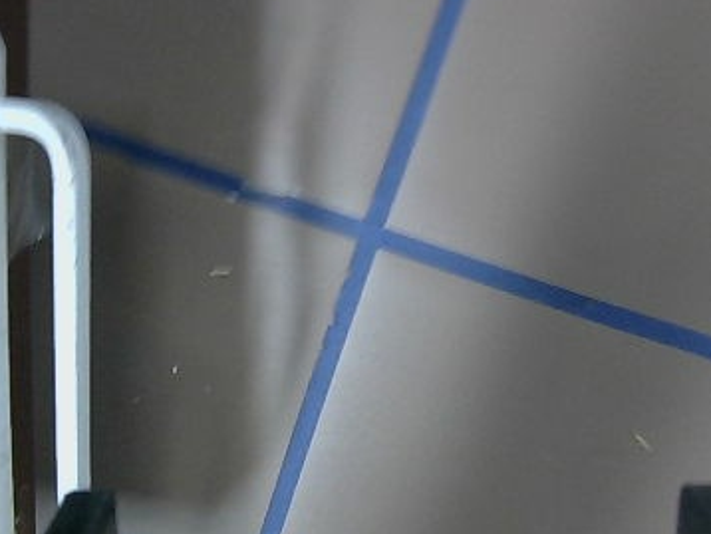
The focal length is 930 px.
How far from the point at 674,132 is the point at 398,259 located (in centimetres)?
12.7

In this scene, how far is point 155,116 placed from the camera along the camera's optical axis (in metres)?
0.420

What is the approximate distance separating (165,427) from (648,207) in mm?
244

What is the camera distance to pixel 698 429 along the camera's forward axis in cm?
40.8

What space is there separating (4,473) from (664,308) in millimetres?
271

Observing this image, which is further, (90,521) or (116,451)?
(116,451)

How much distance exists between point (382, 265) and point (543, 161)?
3.25 inches

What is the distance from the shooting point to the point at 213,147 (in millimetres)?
418

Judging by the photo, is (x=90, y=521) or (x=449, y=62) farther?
(x=449, y=62)

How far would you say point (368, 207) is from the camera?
1.353 ft

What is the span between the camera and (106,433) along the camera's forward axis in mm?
451

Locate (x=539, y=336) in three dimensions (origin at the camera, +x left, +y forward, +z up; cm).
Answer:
(-8.1, 41.1, -3.1)

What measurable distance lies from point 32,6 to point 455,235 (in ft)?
0.713

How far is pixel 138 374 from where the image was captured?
443 millimetres

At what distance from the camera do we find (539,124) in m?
0.395

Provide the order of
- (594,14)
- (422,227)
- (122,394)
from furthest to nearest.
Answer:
(122,394)
(422,227)
(594,14)

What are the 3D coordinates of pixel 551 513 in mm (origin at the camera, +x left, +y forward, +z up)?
(-89, 424, -112)

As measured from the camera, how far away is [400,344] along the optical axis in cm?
42.1

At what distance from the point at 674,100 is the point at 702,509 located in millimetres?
282

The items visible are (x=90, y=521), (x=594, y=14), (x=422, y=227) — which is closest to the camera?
(x=90, y=521)

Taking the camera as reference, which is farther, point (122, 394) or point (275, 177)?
point (122, 394)

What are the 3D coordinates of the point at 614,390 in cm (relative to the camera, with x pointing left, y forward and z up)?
(-11.4, 41.0, -5.4)

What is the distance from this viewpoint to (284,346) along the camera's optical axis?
43.0cm
